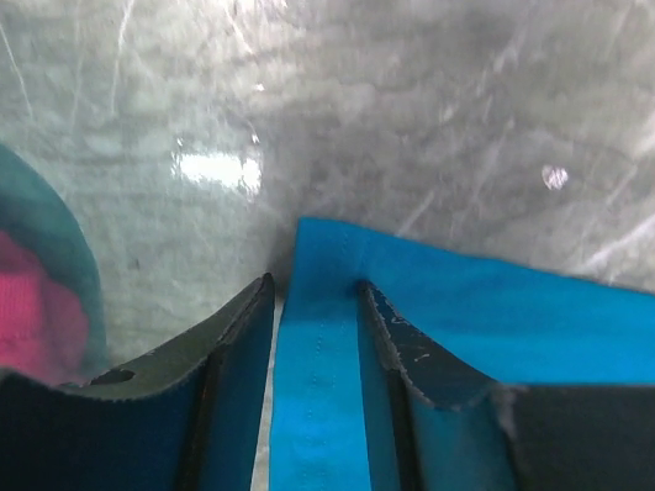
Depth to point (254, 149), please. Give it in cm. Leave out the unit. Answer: 13.4
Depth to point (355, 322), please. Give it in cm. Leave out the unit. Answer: 15.9
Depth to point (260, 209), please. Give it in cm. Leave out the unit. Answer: 14.2
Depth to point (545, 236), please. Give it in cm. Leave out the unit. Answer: 14.1
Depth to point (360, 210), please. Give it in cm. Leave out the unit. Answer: 14.1
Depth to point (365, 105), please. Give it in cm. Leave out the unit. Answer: 12.6
